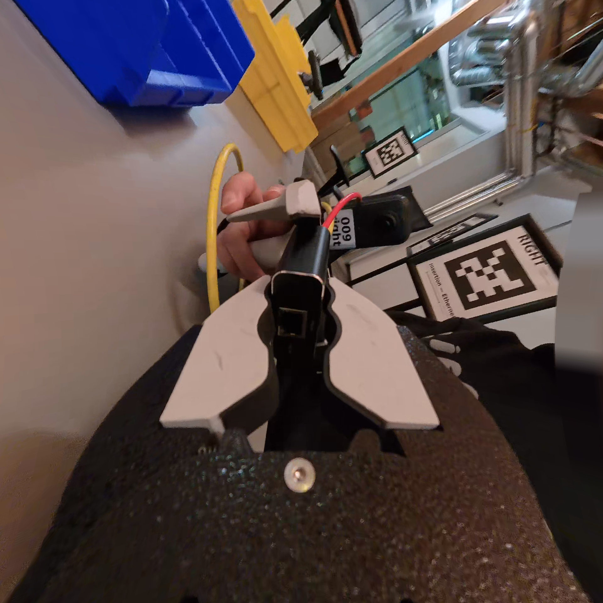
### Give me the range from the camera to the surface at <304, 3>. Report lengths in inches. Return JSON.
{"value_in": 154.8}

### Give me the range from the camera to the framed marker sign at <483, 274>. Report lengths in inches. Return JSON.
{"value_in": 26.0}

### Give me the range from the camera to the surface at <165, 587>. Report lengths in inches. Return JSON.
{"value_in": 1.5}

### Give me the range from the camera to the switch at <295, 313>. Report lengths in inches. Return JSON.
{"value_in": 4.3}

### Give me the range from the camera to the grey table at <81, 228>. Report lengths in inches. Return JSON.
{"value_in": 6.8}

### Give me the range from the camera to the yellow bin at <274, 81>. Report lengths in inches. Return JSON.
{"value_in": 21.8}

